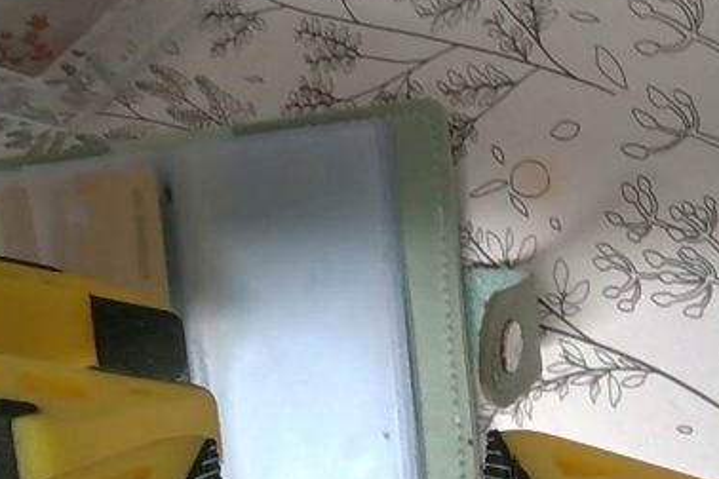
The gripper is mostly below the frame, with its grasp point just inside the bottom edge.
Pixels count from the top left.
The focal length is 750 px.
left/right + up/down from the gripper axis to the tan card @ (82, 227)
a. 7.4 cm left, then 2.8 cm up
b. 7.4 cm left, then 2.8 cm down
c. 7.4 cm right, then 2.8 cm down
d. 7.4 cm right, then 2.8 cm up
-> b
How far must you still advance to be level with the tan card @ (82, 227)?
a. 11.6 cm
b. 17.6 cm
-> a
